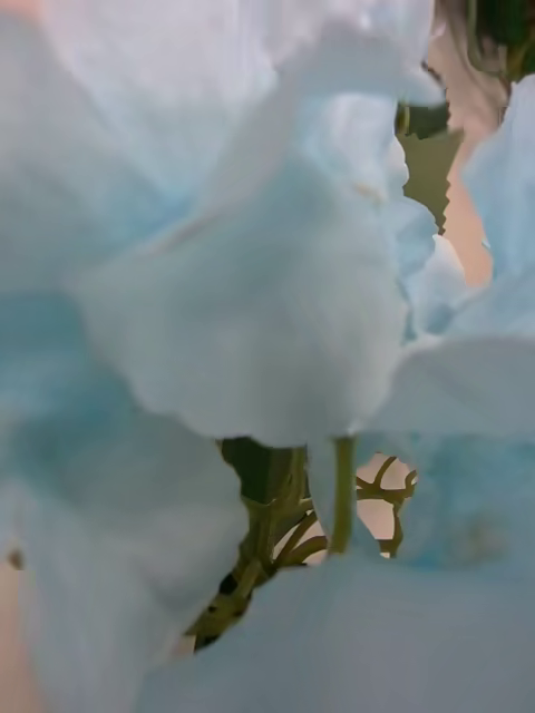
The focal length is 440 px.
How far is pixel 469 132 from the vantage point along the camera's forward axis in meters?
0.296

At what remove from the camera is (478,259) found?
0.956ft

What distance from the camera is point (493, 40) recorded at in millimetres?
304
